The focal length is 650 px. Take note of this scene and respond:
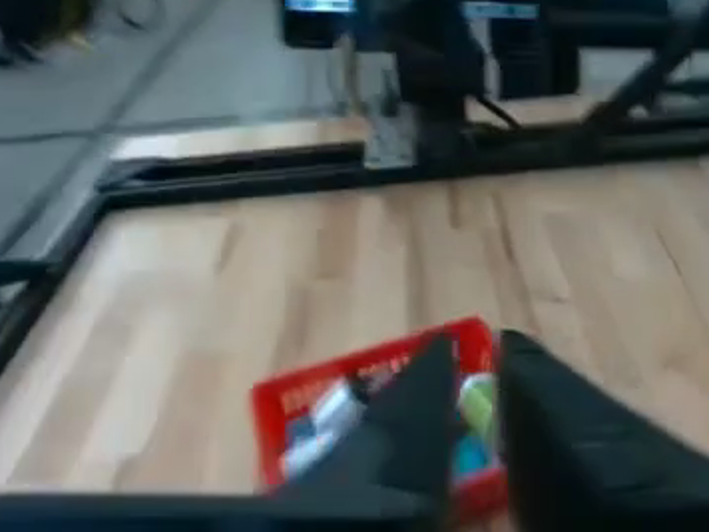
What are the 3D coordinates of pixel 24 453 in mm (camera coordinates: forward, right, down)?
(459, -220, 125)

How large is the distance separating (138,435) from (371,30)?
0.319 meters

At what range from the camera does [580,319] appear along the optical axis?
0.475 m

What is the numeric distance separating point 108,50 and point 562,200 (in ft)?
12.535

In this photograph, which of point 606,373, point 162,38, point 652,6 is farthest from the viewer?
point 162,38

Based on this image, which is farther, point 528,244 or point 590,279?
point 528,244

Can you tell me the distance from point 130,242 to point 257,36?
3354 millimetres

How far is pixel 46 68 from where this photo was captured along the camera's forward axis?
3.715 m

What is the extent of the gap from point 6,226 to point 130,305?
2.095 meters

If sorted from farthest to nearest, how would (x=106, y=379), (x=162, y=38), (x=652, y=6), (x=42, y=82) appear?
(x=162, y=38)
(x=42, y=82)
(x=652, y=6)
(x=106, y=379)

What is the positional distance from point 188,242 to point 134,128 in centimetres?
248.5

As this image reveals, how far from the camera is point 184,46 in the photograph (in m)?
3.758

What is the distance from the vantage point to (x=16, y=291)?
1.916 feet

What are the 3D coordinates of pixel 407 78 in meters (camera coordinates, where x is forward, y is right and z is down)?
(0.616, 0.052, -0.181)

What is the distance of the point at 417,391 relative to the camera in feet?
0.265

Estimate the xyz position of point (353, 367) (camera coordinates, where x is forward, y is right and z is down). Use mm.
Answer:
(405, 0, 63)

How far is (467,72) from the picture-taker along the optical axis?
1.963 ft

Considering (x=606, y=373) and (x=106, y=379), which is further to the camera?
(x=106, y=379)

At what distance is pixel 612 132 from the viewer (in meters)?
0.661

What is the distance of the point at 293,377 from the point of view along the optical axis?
0.399m

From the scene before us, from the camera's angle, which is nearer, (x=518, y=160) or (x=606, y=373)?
(x=606, y=373)

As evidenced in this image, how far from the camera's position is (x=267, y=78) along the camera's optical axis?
320.3cm

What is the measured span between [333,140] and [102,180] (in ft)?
0.836
